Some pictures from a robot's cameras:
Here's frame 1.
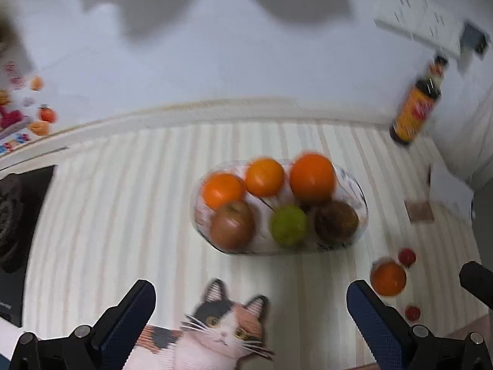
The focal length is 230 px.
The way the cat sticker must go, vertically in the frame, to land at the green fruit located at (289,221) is up.
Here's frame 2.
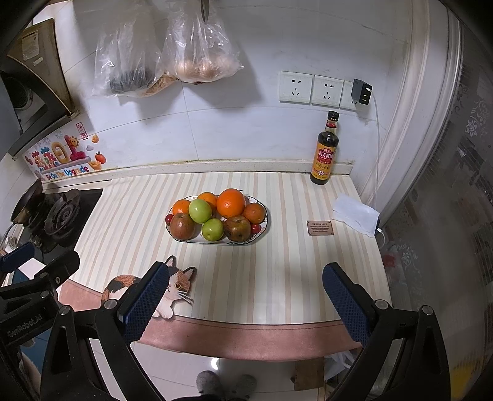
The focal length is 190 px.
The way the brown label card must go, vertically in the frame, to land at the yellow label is up.
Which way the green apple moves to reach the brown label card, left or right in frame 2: right.
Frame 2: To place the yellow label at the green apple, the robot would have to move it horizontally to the left in the image.
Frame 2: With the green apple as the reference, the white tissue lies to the right in the picture.
